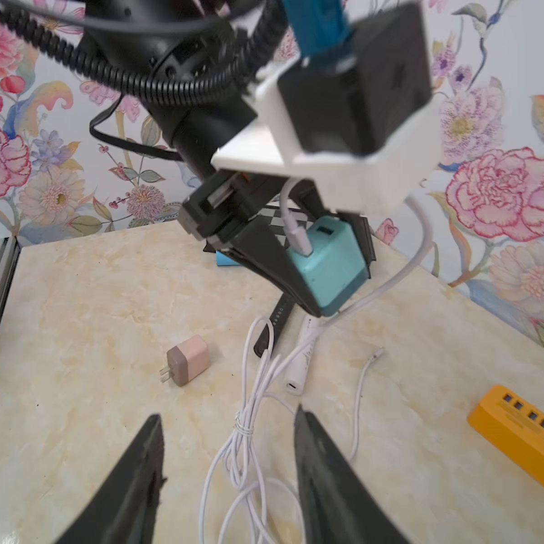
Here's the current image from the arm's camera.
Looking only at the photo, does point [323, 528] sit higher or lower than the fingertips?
In the photo, point [323, 528] appears lower than the fingertips.
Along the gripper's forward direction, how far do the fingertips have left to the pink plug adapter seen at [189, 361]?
Estimated 8.1in.
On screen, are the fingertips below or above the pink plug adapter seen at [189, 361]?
In the picture, the fingertips are below the pink plug adapter seen at [189, 361].
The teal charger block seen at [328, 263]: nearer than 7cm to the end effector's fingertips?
No.
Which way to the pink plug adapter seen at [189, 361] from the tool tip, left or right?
Looks like left.
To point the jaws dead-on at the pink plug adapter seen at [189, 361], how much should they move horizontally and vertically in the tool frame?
Move the gripper 2.0in to the left and 6.6in down.
